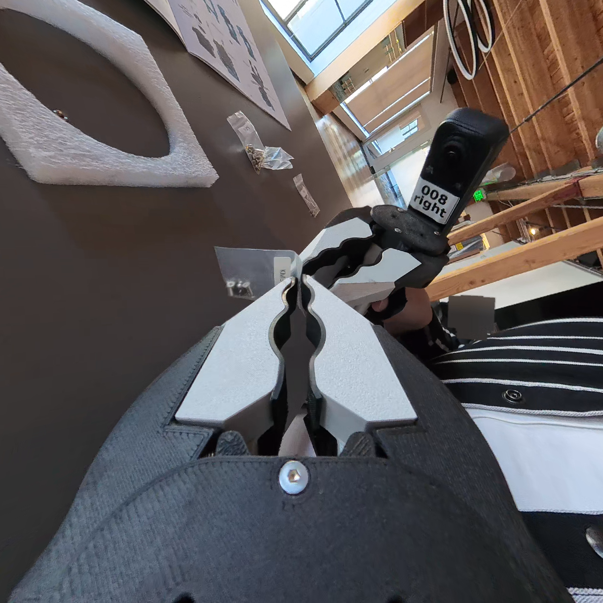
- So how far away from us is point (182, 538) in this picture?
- approximately 4.3 centimetres
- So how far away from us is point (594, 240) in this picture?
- approximately 178.6 centimetres
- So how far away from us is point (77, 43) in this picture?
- approximately 16.0 centimetres
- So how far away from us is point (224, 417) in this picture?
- approximately 6.5 centimetres
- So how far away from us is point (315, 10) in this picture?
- approximately 420.2 centimetres
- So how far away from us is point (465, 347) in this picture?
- approximately 31.4 centimetres
